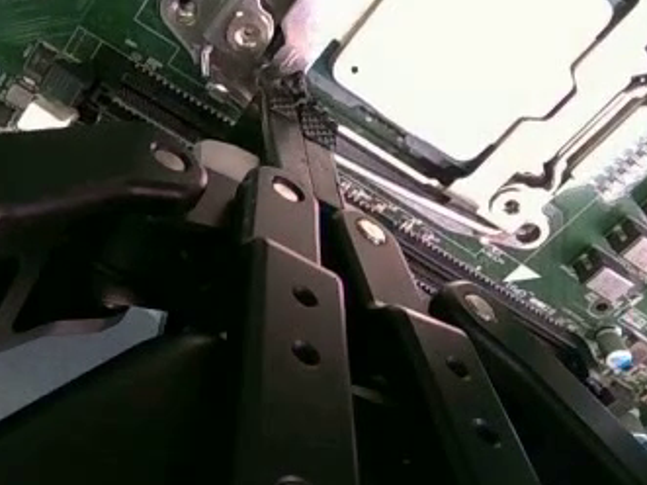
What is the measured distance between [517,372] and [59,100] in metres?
0.09

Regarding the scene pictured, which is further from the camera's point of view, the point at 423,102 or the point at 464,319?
the point at 423,102

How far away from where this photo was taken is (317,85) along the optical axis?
0.16 m

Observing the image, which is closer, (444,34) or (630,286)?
(444,34)

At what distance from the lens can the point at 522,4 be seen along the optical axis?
0.15m

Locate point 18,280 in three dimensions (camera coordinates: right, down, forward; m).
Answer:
(-0.037, 0.005, 0.091)

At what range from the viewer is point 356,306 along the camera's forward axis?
0.11 metres

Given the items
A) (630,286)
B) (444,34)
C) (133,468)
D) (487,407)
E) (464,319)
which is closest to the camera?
(133,468)

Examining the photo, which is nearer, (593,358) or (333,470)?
(333,470)

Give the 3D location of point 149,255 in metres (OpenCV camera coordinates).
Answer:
(-0.024, 0.002, 0.106)

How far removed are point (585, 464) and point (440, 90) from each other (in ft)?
0.26

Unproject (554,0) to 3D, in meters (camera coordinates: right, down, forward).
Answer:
(0.043, -0.045, 0.146)

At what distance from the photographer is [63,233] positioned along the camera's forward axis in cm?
9.3

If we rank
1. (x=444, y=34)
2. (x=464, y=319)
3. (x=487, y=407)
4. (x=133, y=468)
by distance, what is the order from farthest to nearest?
(x=444, y=34), (x=464, y=319), (x=487, y=407), (x=133, y=468)

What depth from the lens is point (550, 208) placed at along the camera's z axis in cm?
18.3

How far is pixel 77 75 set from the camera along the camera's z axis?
13.9 centimetres

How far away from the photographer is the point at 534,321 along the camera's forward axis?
0.20m

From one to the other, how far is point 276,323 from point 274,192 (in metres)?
0.04

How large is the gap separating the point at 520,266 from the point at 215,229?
104mm

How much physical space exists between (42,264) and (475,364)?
5.6 centimetres

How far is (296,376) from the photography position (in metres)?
0.08

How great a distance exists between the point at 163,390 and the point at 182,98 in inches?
3.66

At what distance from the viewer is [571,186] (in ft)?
0.59
